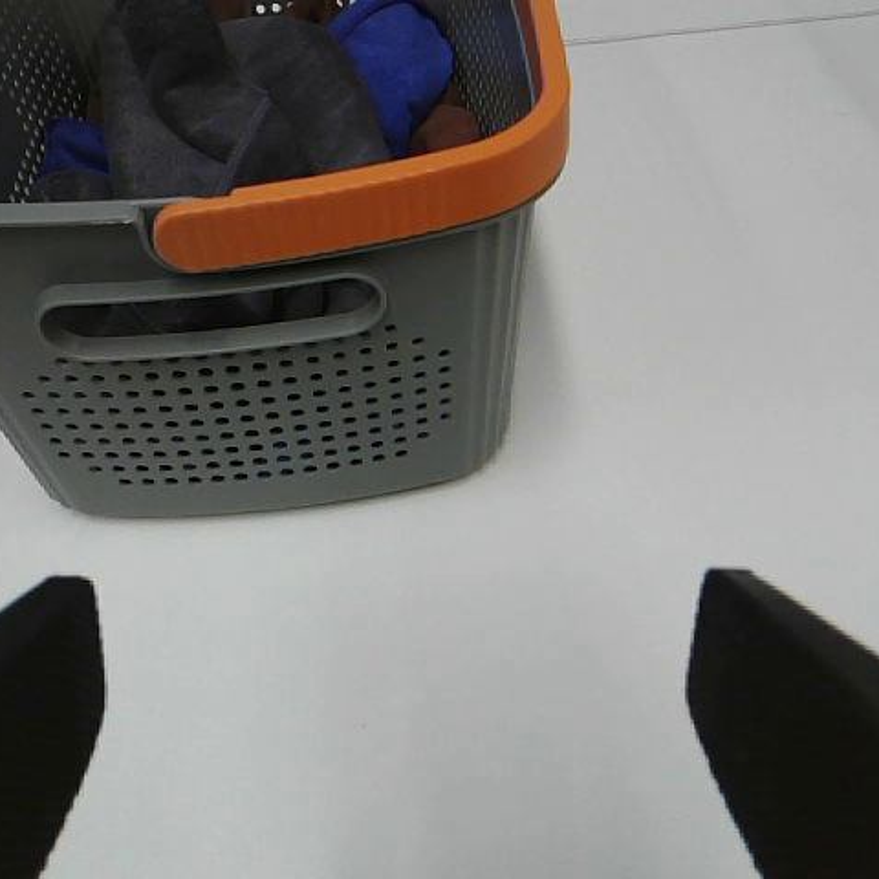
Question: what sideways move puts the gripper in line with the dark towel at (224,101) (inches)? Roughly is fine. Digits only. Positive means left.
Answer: +3

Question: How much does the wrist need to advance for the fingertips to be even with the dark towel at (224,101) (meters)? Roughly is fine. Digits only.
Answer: 0.42

